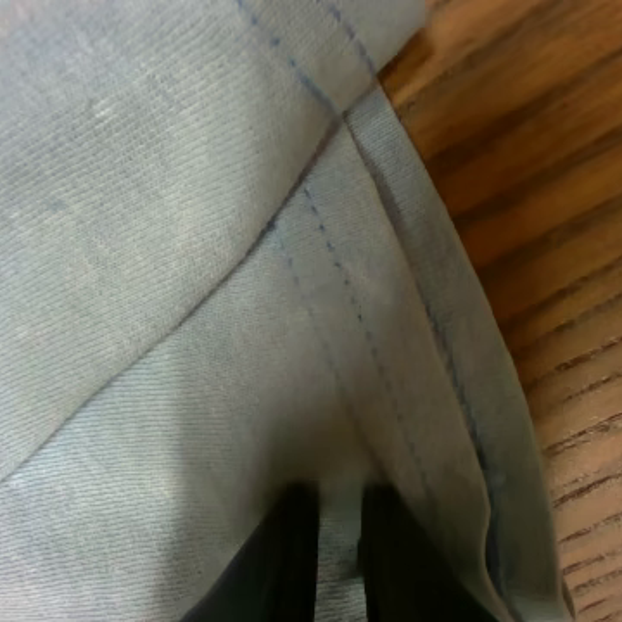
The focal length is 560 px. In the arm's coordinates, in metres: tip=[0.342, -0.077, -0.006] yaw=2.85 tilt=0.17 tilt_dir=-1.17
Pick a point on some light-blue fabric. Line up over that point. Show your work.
Light-blue fabric: pixel (140, 317)
Spot straight below the gripper: (335, 514)
Gap right in the image ≈ -0.028 m
Gap up in the image ≈ 0.035 m
Image right, in the arm's axes = (cos(yaw), sin(yaw)) = (cos(2.85), sin(2.85)) = (-0.958, 0.287)
Image up, in the arm's axes = (-sin(yaw), cos(yaw)) = (-0.287, -0.958)
Move = gap right · image right + gap up · image up = -0.028 · (-0.958, 0.287) + 0.035 · (-0.287, -0.958) = (0.017, -0.042) m
Target = tip + move = (0.342, -0.077) + (0.017, -0.042) = (0.359, -0.119) m
Length of the move = √(0.017² + (-0.042)²) = 0.045 m
Lined up already (within 0.02 m)? 0.045 ≥ 0.02, so no
